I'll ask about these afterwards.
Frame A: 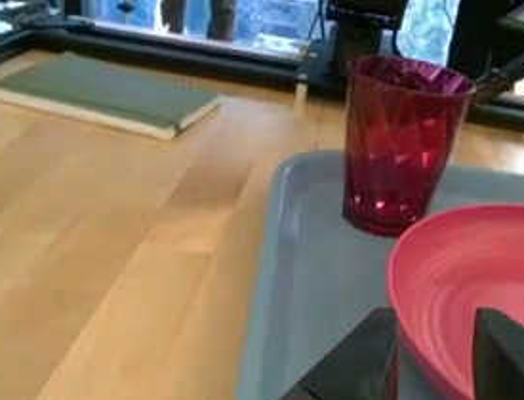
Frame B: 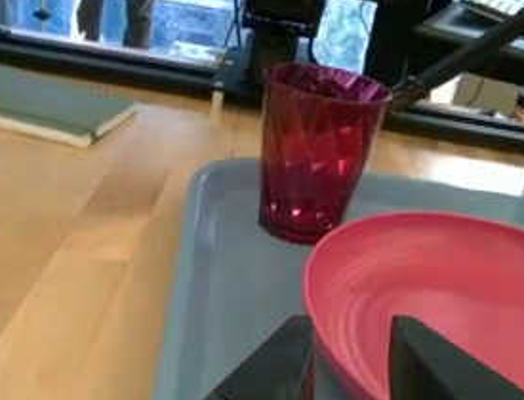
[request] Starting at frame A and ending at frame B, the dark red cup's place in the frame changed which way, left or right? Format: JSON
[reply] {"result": "left"}
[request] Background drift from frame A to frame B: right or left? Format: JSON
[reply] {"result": "left"}
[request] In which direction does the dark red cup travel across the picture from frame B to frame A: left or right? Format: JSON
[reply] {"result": "right"}
